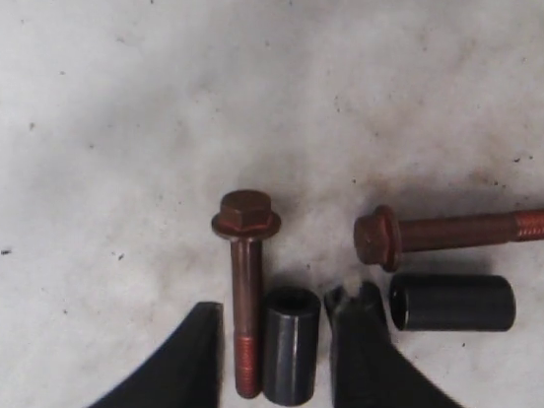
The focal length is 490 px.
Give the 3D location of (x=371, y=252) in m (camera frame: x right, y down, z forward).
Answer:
(0.029, 0.014, 0.142)

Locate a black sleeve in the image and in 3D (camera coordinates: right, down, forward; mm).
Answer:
[290, 346], at (5, 42, 144)

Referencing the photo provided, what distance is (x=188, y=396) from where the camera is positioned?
2.94 inches

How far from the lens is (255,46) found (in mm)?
134

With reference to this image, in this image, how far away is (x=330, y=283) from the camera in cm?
16.1

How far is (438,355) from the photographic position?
173 millimetres

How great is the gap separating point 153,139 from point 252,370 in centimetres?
7.6

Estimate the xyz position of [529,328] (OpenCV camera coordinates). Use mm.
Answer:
(89, 43, 170)

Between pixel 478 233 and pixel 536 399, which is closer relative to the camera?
pixel 478 233

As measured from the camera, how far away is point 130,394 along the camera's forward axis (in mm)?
75

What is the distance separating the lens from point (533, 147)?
147 mm

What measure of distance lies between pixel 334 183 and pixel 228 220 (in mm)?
35

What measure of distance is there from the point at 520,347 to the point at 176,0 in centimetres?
15.9

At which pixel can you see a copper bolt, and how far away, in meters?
[243,306], 0.146 meters

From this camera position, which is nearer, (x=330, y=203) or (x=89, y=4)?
(x=89, y=4)

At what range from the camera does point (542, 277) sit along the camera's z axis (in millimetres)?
163

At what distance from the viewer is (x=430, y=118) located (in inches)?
5.61

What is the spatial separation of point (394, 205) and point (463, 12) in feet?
0.19
